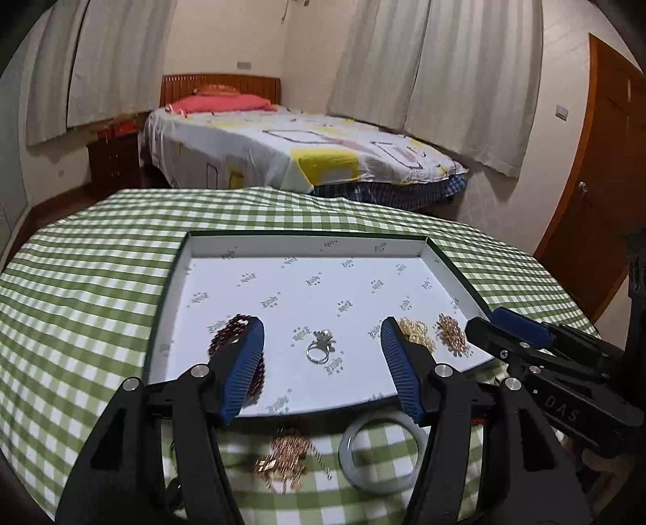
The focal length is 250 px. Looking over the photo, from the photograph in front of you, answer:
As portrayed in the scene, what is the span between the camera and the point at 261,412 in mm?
152

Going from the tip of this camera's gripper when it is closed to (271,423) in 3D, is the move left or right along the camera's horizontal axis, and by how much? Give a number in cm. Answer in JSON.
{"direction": "left", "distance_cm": 3.6}

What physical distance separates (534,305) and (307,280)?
0.399 m

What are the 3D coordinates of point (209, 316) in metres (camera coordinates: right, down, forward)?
(-0.107, 0.053, 0.213)

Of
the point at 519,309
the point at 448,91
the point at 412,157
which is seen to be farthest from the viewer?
the point at 448,91

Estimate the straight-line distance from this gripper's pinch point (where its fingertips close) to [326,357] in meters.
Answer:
0.087

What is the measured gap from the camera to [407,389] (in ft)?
0.239

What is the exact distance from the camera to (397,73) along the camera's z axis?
140.1 cm

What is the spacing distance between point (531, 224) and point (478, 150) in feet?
2.012

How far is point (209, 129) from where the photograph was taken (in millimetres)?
748

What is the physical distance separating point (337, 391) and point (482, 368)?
143 mm

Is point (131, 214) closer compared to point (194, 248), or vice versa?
point (194, 248)

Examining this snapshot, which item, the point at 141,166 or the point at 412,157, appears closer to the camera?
the point at 412,157

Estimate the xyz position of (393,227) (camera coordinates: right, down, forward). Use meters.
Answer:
(0.122, -0.056, 0.414)

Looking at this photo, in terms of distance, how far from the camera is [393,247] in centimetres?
34.3

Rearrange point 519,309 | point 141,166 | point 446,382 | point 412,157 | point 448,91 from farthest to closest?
point 141,166, point 448,91, point 412,157, point 519,309, point 446,382

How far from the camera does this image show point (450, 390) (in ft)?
0.202

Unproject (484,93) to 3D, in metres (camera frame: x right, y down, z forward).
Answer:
(1.033, -1.065, 1.065)

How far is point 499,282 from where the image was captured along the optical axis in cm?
35.4

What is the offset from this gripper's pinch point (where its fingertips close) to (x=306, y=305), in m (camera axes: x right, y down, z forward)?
(-0.017, 0.011, 0.118)

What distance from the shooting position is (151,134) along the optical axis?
4.634ft

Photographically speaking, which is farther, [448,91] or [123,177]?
[123,177]

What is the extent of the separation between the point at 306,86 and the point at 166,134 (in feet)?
5.498

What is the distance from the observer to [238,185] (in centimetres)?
66.6

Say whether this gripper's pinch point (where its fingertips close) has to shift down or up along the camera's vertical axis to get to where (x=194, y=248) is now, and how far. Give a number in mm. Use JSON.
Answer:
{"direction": "up", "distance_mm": 50}

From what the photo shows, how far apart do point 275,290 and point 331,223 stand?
0.169 meters

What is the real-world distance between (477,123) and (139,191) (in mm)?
1762
